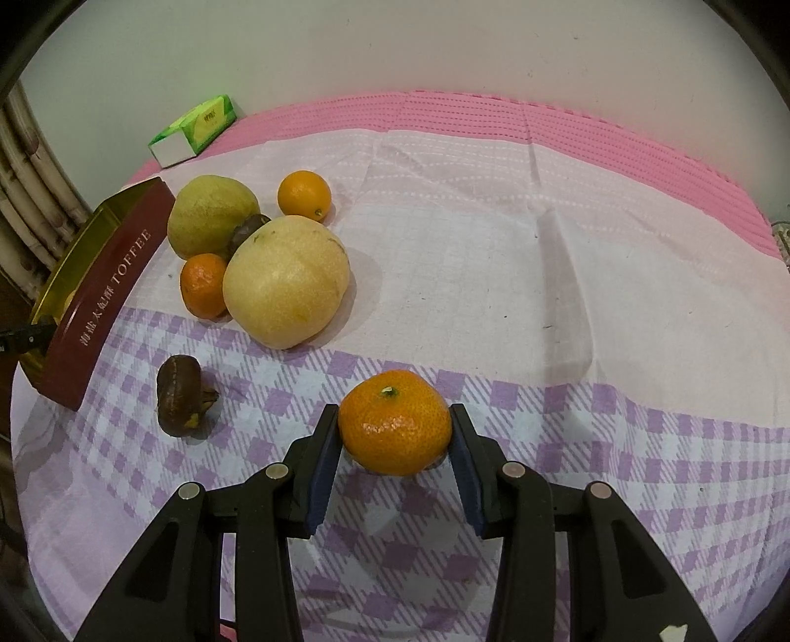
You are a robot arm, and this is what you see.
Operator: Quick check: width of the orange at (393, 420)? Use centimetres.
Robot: 3.8 centimeters.
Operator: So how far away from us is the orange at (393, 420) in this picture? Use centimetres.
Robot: 9.5 centimeters.
